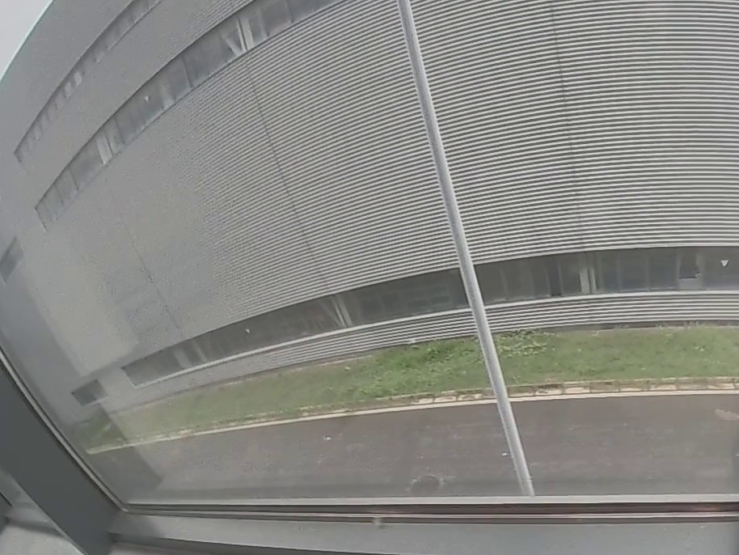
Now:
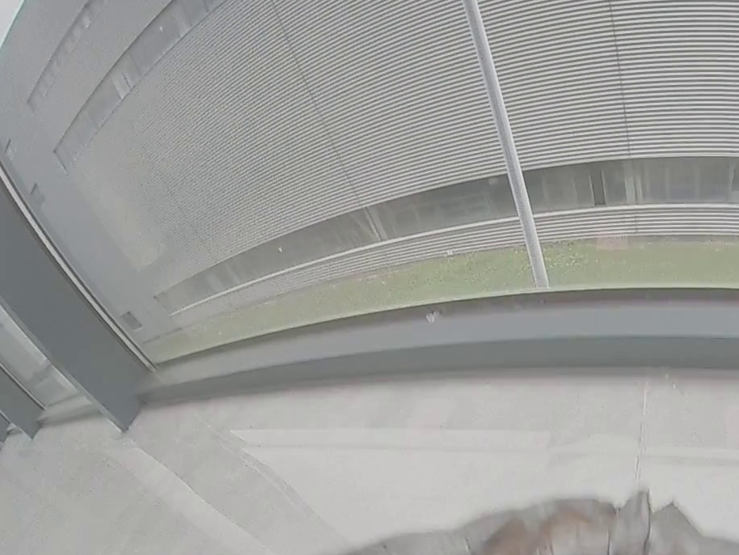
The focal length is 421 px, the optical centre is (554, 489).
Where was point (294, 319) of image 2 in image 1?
[256, 498]
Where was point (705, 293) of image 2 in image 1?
[610, 508]
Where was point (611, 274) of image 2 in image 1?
[528, 493]
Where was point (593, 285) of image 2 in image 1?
[514, 499]
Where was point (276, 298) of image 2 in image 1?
[239, 481]
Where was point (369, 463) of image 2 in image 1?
out of view
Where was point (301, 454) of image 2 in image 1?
out of view
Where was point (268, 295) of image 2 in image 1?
[231, 478]
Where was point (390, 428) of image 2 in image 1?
out of view
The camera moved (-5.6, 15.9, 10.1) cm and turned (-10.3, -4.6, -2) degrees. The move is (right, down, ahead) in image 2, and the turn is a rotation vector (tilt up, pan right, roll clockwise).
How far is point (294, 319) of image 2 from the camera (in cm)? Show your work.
Match in image 1: (256, 498)
Lens distortion: too large to triangulate
Depth: about 60.9 cm
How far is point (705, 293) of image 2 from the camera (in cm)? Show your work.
Match in image 1: (610, 508)
Lens distortion: too large to triangulate
Depth: about 45.2 cm
